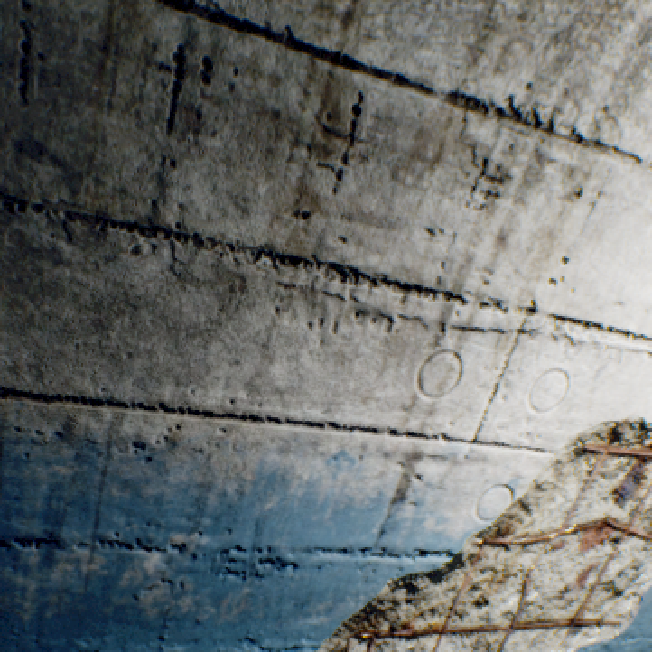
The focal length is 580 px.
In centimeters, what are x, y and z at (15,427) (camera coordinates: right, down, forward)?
(-59, 19, 100)

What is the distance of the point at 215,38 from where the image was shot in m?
0.98

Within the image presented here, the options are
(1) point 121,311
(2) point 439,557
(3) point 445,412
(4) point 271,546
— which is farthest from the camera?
(2) point 439,557

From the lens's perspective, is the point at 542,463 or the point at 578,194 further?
the point at 542,463

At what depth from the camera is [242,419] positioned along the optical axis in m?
1.20

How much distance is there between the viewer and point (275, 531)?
132 centimetres

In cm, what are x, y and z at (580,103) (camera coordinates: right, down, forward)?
(46, -40, 128)

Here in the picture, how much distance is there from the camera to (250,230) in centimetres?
110

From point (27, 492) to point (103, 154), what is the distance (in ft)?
2.14

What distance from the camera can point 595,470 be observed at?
5.54 ft

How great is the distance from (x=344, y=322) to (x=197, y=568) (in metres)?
0.66

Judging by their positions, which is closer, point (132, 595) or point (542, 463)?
point (132, 595)

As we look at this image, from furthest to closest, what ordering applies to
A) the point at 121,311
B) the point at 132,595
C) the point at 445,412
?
1. the point at 445,412
2. the point at 132,595
3. the point at 121,311

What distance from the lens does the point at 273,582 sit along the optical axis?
4.46 ft

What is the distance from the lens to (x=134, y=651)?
1250 millimetres

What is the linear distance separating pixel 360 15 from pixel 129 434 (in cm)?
83

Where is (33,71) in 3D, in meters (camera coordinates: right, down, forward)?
(-0.44, -0.38, 0.89)

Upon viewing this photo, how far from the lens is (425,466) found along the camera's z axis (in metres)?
1.44

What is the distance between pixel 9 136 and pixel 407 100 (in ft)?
2.23

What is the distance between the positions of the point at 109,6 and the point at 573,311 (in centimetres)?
114

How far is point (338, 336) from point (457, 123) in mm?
442

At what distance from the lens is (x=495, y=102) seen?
121 cm

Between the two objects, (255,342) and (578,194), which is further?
(578,194)
